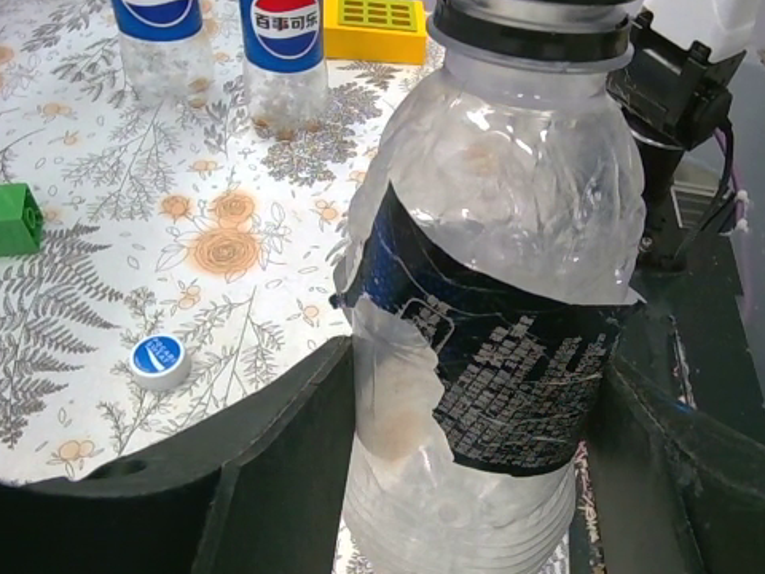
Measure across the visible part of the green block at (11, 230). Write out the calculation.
Actual span ≈ 4.4 cm
Endpoints: (11, 185), (11, 255)
Span in pixels = 255 - 185 = 70 px
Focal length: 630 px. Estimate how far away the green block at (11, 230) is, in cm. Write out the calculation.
Distance = focal length × actual span / span in pixels = 630 × 4.4 / 70 = 39.6 cm
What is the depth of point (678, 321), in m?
0.46
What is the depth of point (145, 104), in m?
0.50
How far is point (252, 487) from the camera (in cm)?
7.8
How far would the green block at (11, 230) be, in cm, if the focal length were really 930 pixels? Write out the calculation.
Distance = focal length × actual span / span in pixels = 930 × 4.4 / 70 = 58.5 cm
